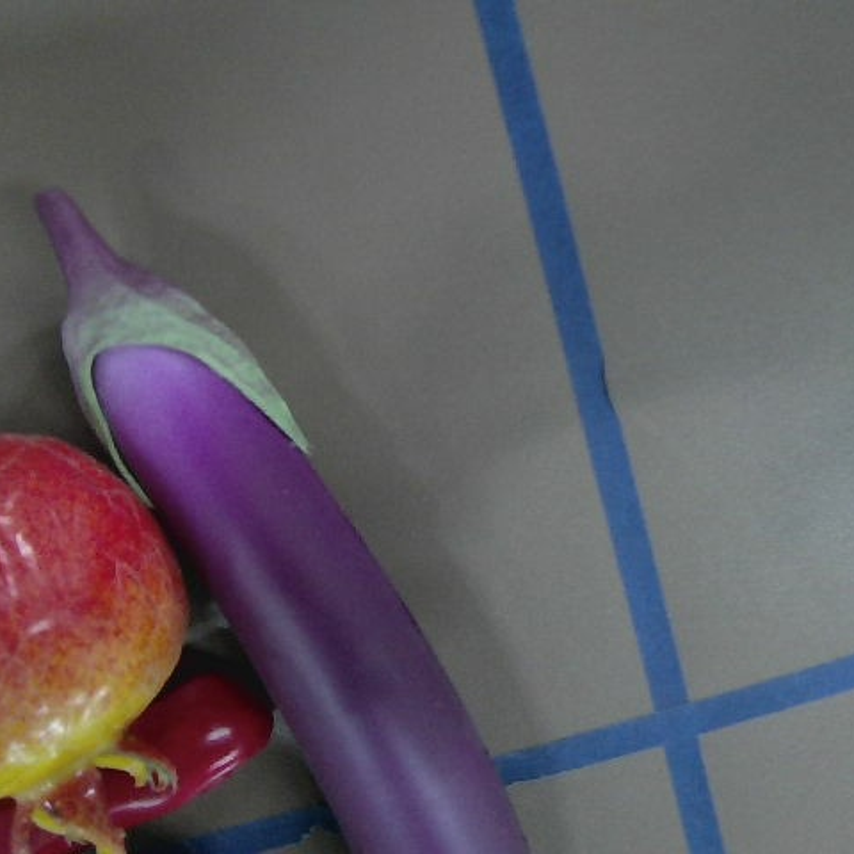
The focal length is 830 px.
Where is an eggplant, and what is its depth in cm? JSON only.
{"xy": [289, 588], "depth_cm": 18.2}
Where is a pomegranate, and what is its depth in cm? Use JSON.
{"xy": [20, 623], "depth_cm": 14.6}
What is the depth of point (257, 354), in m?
0.21
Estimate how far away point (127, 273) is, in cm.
19.3
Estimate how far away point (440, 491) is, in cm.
21.7
